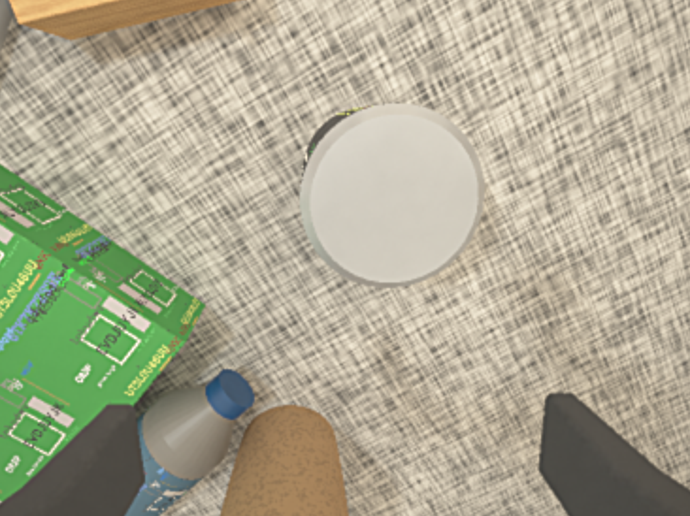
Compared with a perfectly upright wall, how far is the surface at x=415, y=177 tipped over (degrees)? 90
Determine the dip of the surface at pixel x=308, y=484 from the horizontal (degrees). 88
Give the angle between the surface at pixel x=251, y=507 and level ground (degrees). 89
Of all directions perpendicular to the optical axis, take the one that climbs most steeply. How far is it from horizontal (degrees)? 18
